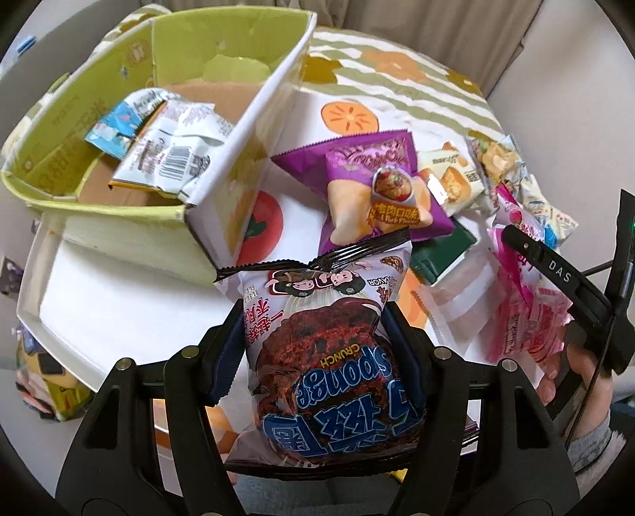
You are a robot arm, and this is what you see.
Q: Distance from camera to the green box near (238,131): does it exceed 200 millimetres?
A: No.
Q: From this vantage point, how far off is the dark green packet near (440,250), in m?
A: Close to 0.219 metres.
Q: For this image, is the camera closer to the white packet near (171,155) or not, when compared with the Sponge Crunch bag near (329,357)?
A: No.
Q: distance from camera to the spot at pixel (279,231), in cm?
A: About 21.4 centimetres from the camera.
